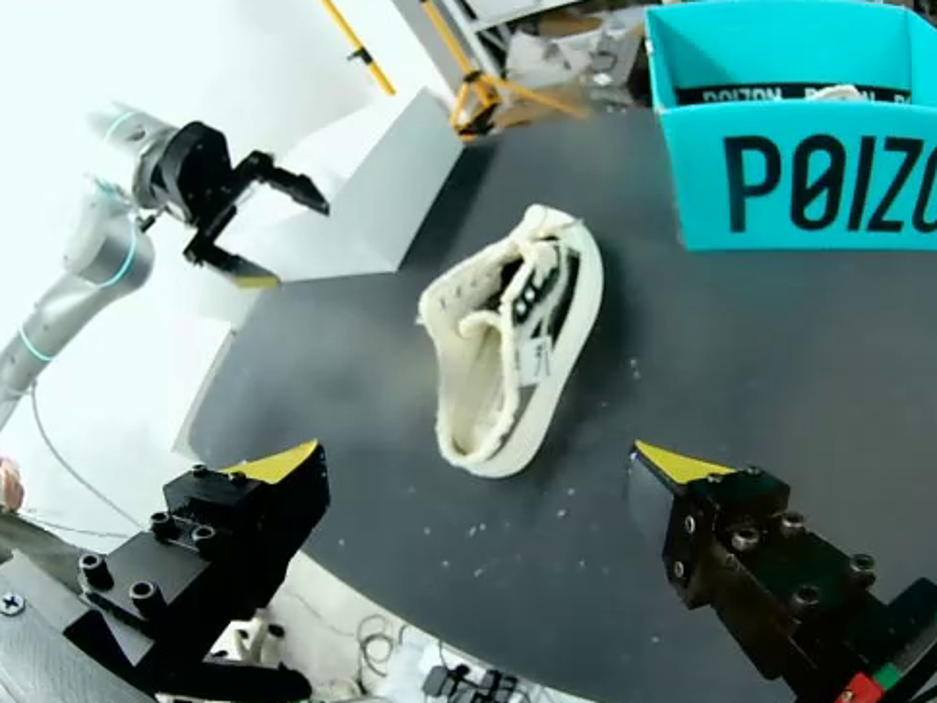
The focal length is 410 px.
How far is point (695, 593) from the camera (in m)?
0.06
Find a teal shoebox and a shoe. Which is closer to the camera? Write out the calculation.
Teal shoebox: pixel (742, 150), depth ~ 24.5 cm
Shoe: pixel (510, 314), depth ~ 29.2 cm
Comparison: 24.5 < 29.2
Answer: teal shoebox
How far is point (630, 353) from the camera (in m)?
0.33
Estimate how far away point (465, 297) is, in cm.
35.2
